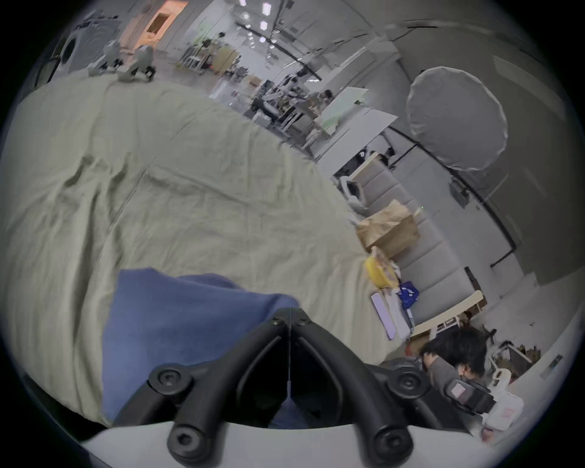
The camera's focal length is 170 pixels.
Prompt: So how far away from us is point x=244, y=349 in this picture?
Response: 63 mm

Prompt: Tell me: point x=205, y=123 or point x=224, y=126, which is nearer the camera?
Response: point x=205, y=123

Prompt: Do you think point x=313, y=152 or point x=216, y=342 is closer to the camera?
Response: point x=216, y=342

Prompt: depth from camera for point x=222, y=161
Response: 376 mm

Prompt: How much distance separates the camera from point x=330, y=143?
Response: 3456 mm

